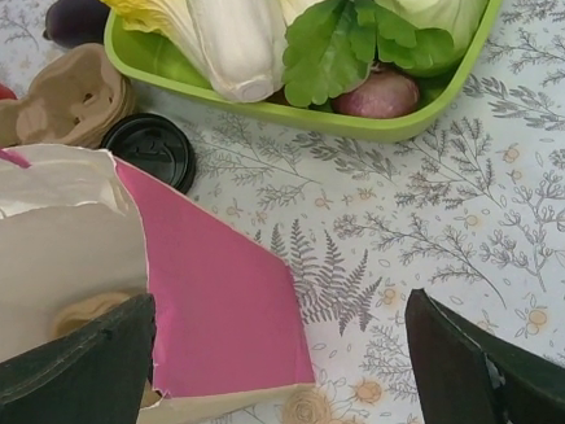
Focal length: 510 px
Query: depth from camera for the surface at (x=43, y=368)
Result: It's 8.8 cm away.
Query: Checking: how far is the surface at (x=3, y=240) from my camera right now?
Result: Depth: 31.3 cm.
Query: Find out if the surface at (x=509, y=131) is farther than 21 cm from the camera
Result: yes
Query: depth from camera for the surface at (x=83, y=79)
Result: Looks like 55.3 cm.
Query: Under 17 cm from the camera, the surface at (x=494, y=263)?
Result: no
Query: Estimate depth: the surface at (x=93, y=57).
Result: Close to 53.5 cm.
